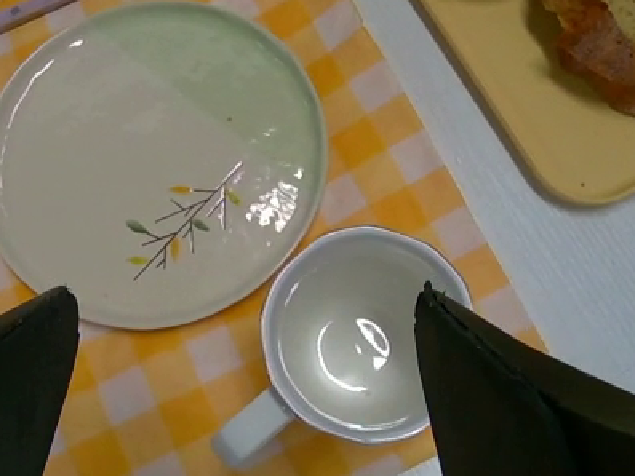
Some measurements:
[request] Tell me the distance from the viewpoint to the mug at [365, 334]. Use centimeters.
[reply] About 33.7 centimeters.
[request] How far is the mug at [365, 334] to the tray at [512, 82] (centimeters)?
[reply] It comes to 18.3 centimeters.
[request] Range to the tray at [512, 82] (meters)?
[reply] Maybe 0.392 meters.
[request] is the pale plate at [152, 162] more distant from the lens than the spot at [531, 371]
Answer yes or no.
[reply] Yes.
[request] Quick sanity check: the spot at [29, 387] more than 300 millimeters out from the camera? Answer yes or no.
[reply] No.
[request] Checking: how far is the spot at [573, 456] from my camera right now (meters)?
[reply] Maybe 0.080 meters.
